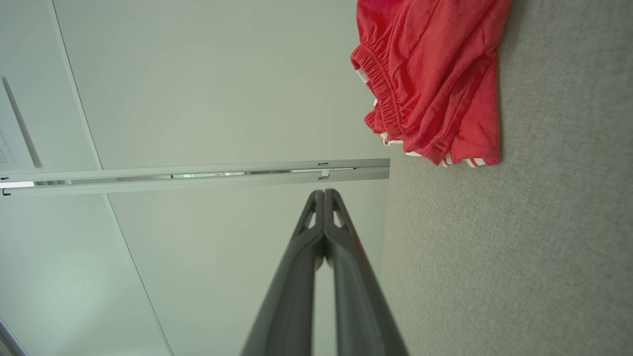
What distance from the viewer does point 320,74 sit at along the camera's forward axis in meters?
0.587

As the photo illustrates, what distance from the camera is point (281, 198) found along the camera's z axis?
0.707 m

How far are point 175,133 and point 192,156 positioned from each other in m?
0.067

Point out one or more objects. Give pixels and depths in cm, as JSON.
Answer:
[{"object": "garment", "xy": [435, 79], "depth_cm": 17.3}]

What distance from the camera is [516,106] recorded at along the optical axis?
13.2 centimetres

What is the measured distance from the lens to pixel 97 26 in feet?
1.595

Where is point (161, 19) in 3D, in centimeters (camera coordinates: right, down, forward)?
(-33.2, -33.8, 50.3)

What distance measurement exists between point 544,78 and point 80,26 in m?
0.767

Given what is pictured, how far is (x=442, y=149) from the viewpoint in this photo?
0.589 ft

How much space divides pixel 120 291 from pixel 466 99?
3.259 feet

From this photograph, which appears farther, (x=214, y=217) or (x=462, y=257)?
(x=214, y=217)

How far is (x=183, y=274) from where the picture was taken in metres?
0.734

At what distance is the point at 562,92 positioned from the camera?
0.354 feet

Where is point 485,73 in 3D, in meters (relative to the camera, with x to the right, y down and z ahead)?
(0.107, -0.065, 0.150)

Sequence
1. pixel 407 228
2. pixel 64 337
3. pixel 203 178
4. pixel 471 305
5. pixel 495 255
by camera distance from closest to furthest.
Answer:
1. pixel 495 255
2. pixel 471 305
3. pixel 407 228
4. pixel 203 178
5. pixel 64 337

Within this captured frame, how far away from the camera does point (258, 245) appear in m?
0.750

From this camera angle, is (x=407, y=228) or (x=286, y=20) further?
(x=286, y=20)

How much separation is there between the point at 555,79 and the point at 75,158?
0.856 meters
